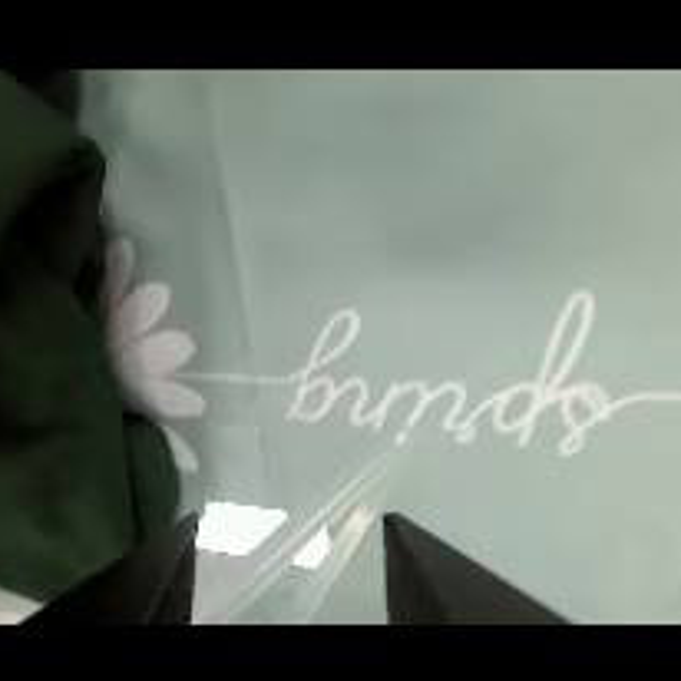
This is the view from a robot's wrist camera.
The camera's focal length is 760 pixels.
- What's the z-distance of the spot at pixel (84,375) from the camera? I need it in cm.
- 26.1 centimeters.
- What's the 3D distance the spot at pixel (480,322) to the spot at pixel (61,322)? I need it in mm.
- 144 millimeters.
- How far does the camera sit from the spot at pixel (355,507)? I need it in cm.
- 24.8 centimeters.
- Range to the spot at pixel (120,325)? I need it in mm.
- 271 millimeters.
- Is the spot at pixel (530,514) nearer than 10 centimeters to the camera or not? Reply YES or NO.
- NO.
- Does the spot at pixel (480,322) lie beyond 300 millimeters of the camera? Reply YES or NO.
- NO.
